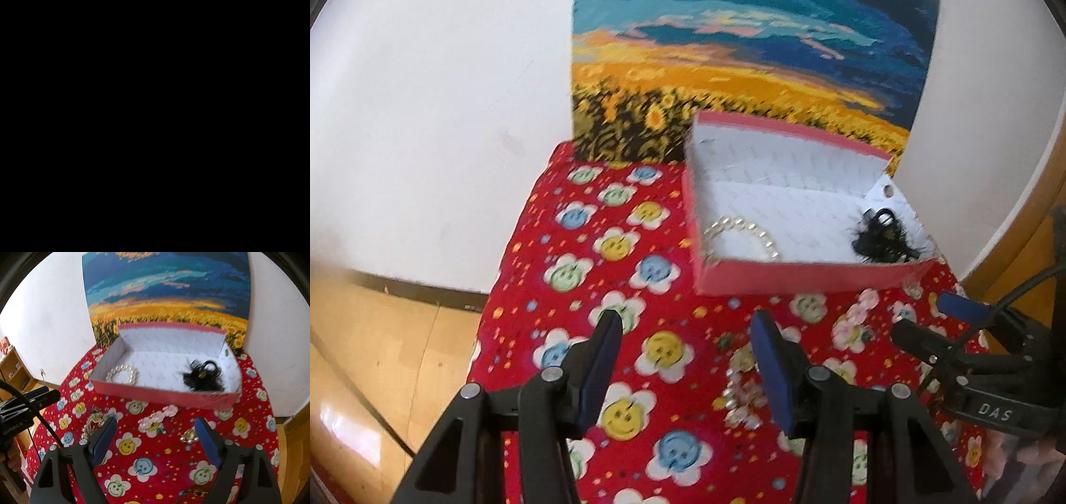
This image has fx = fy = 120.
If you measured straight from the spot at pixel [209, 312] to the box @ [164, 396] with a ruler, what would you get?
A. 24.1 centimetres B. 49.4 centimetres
A
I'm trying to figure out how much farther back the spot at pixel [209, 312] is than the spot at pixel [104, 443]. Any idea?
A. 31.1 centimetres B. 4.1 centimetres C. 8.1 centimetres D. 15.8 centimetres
D
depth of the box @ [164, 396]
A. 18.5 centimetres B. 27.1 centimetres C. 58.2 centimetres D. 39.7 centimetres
A
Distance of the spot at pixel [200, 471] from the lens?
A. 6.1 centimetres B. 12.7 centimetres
B
